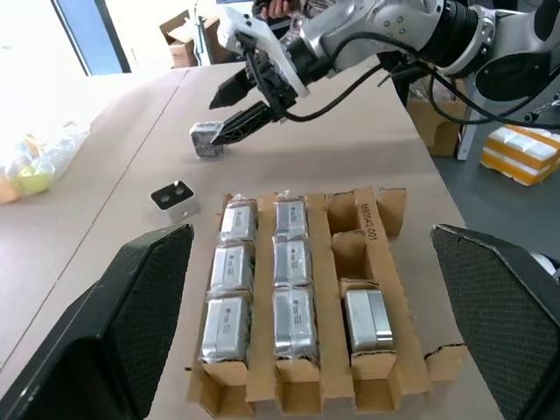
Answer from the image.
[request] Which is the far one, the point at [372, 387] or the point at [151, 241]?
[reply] the point at [372, 387]
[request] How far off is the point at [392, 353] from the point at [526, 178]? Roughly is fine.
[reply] 154 centimeters
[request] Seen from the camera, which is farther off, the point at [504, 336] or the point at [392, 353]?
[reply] the point at [392, 353]
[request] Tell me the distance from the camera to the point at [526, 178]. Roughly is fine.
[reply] 140 centimeters
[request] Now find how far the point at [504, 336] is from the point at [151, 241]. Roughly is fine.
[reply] 8 centimeters
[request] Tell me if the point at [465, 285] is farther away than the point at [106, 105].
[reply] no
